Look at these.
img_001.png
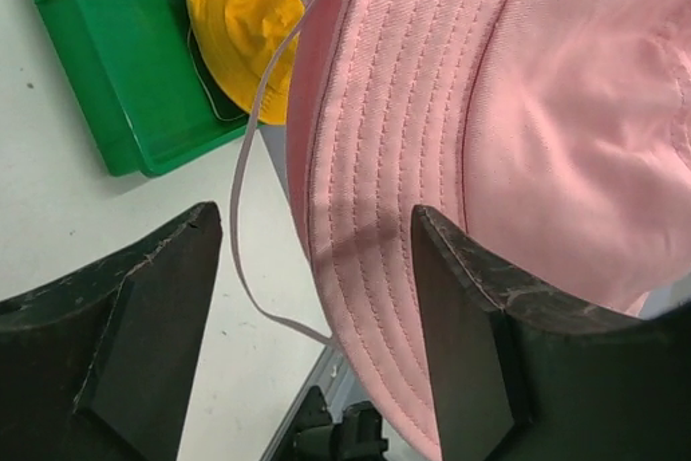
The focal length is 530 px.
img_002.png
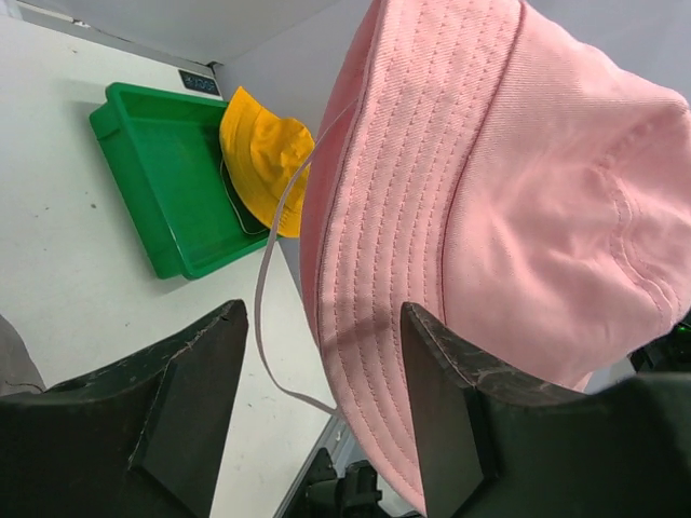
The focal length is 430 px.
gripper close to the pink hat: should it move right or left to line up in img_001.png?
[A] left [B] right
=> B
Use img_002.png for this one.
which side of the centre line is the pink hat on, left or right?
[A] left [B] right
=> B
